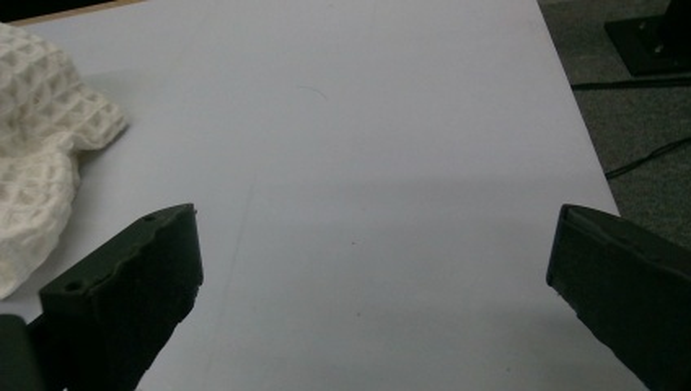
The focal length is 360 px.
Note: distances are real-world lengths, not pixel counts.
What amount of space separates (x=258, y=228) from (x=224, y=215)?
0.074ft

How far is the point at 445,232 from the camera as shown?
0.467 ft

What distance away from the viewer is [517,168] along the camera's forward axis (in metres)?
0.150

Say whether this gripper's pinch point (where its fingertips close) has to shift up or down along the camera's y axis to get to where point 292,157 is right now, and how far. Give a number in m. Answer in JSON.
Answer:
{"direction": "up", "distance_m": 0.027}

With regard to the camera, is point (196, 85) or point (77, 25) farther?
point (77, 25)

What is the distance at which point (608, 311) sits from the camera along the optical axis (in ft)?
0.234

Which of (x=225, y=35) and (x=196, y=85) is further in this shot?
(x=225, y=35)

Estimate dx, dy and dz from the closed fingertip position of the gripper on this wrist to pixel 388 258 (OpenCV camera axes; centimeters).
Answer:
(0.9, 1.9, 2.9)

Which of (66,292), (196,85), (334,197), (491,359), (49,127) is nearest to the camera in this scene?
(66,292)

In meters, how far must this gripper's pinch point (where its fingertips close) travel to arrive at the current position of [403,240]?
0.037

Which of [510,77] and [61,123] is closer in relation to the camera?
[510,77]

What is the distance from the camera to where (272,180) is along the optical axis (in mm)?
182

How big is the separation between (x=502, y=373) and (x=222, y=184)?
0.498ft

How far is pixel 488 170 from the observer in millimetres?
153

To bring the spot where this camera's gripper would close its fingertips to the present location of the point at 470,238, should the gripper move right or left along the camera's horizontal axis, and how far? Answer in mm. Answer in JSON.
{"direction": "right", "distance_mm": 40}

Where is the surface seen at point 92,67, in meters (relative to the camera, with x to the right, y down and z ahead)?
(-0.235, -0.119, 0.327)

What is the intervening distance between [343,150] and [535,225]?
3.69 inches

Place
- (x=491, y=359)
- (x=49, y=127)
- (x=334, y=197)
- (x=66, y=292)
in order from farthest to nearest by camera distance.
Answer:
(x=49, y=127) → (x=334, y=197) → (x=491, y=359) → (x=66, y=292)

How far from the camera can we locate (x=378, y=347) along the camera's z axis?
0.122 metres

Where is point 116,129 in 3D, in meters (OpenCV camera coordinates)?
(-0.156, -0.045, 0.240)

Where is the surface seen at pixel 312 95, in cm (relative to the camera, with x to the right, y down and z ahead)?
(-2.0, -6.1, 21.7)

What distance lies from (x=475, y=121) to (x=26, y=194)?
23.8cm

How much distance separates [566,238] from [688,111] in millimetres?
1187

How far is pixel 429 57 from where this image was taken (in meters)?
0.212

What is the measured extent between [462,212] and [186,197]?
13.9 cm

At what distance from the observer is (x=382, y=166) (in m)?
0.168

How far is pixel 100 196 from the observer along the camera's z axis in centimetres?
20.7
